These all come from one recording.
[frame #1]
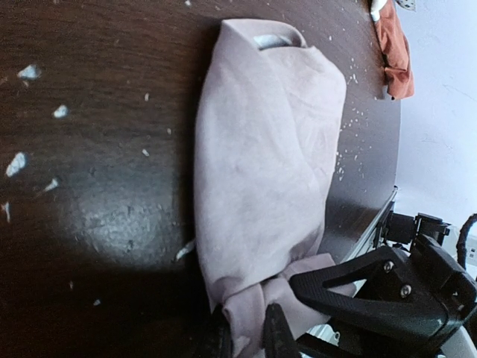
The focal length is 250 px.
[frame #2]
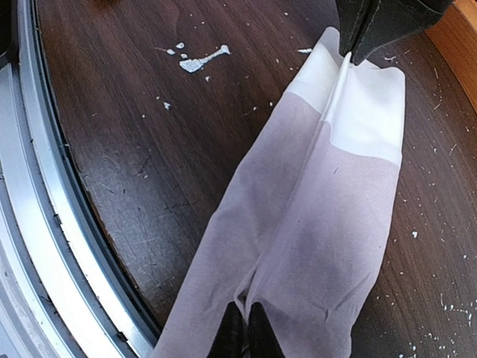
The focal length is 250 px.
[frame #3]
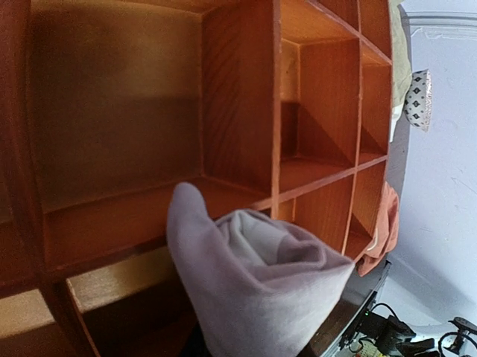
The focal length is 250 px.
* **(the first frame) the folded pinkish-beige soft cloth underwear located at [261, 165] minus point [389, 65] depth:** -0.227 meters
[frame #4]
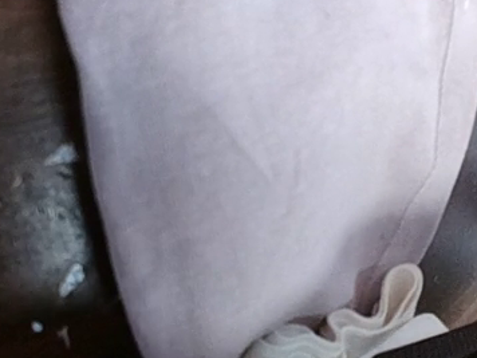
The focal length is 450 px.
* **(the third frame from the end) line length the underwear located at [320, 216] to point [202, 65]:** 0.109 meters
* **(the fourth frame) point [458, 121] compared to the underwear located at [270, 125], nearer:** the underwear located at [270, 125]
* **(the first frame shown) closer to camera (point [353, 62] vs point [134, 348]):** point [134, 348]
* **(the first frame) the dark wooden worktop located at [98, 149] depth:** 0.053 meters
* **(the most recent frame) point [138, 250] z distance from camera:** 0.069 meters
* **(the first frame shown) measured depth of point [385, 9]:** 0.250 meters
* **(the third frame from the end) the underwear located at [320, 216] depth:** 0.129 meters
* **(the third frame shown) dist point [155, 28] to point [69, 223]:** 0.087 meters
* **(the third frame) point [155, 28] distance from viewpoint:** 0.090 meters
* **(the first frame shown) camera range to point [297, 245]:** 0.113 meters
